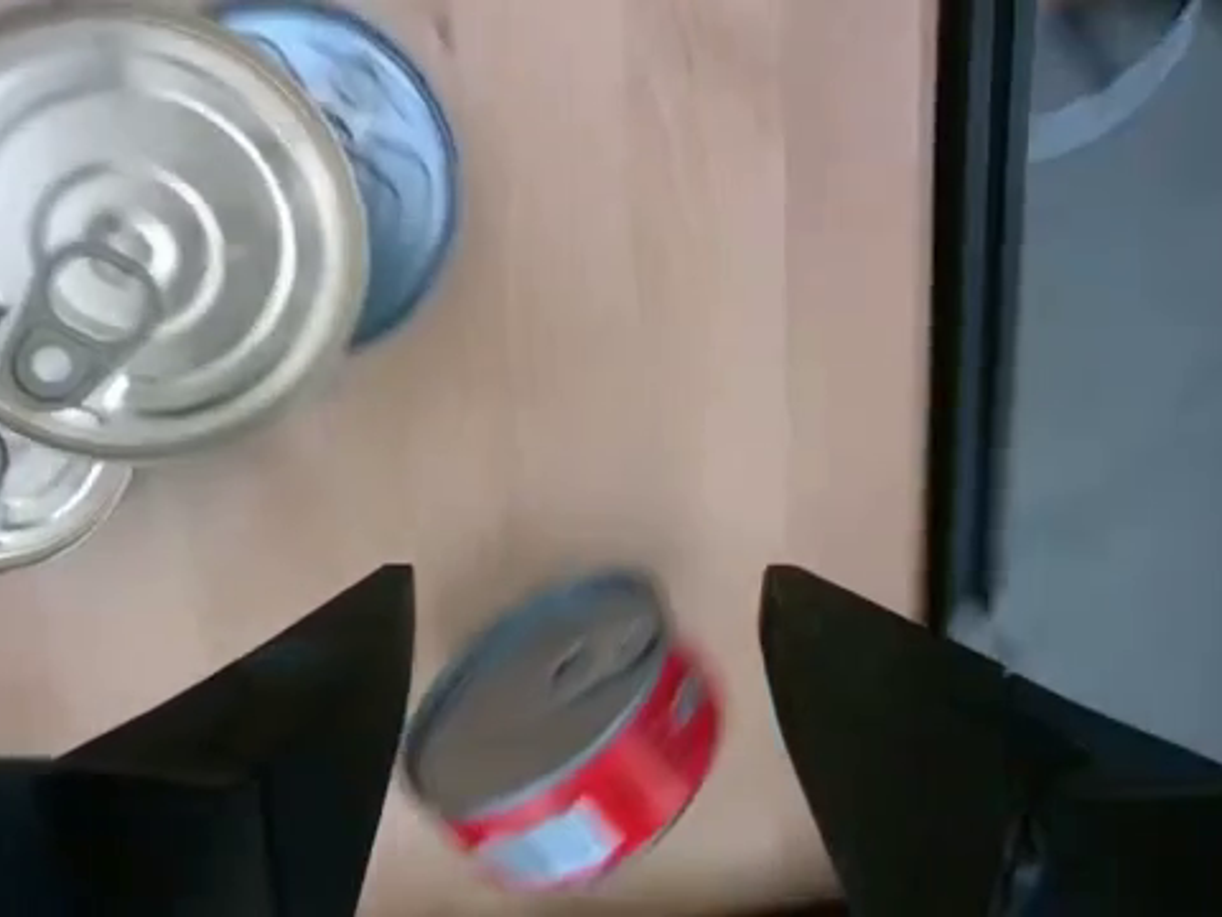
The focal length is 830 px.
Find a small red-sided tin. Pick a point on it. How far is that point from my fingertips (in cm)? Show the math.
Where the fingertips would meet: pixel (582, 611), depth ≈ 11.0 cm
Small red-sided tin: pixel (563, 739), depth ≈ 18.6 cm
Forward = object depth − fingertip depth = 18.6 − 11.0 = 7.6 cm
Right of the fingertips ≈ 0.3 cm
Down from the fingertips ≈ 4.2 cm
Total distance = √(forward² + right² + down²) = √(7.6² + 0.3² + 4.2²) = 8.7 cm
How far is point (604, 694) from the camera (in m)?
0.192
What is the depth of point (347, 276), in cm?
16.4
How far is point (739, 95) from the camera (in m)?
0.233
